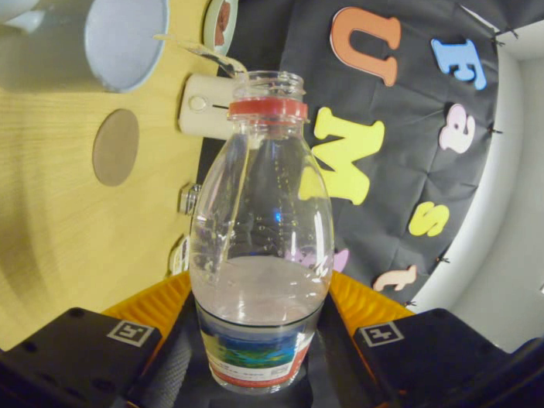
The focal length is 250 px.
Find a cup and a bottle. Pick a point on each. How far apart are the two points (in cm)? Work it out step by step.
Cup: pixel (70, 42), depth: about 7.7 cm
Bottle: pixel (263, 224), depth: about 8.7 cm
Gap in the image plane: about 12.4 cm
Depth gap = 8.7 - 7.7 = 1.0 cm
Straight-line distance = sqrt(gap in the image plane^2 + depth gap^2) = sqrt(12.4^2 + 1.0^2) = 12.4 cm
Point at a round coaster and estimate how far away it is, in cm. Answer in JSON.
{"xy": [115, 143], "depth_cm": 28.3}
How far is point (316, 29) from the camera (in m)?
0.722
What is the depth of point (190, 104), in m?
0.459
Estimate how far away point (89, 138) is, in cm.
22.7
